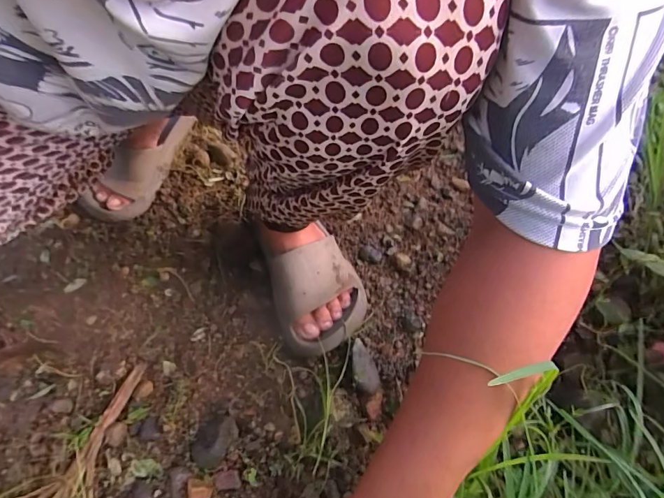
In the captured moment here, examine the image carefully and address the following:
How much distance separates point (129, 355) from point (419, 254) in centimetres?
39.4

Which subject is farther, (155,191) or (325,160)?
(155,191)

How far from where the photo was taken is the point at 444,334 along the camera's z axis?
0.891ft

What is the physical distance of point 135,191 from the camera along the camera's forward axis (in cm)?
62.3

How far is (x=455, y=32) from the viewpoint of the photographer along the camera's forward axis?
16.9cm

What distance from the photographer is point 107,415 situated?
1.494 feet

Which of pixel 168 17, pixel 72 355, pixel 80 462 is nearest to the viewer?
pixel 168 17

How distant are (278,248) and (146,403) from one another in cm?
23.1

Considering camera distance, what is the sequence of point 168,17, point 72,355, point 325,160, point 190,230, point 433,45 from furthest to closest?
point 190,230
point 72,355
point 325,160
point 168,17
point 433,45

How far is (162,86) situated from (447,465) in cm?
28.3

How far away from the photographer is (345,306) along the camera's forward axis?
50.7 centimetres

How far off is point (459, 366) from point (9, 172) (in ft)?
1.323

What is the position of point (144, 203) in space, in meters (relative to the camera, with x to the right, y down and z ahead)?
(-0.280, -0.068, 0.631)

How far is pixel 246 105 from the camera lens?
208 mm

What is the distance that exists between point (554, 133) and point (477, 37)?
0.060 meters

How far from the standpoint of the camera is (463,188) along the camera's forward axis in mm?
650

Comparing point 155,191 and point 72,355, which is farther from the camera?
point 155,191

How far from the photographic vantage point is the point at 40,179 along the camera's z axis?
0.401 m

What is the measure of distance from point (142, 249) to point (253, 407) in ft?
0.927

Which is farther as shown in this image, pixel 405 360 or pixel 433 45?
pixel 405 360

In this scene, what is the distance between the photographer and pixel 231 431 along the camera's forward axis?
17.39 inches

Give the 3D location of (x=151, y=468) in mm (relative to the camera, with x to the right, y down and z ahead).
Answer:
(-190, 231, 434)

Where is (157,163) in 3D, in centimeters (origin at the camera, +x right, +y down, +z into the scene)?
(-26.5, -13.0, 64.0)
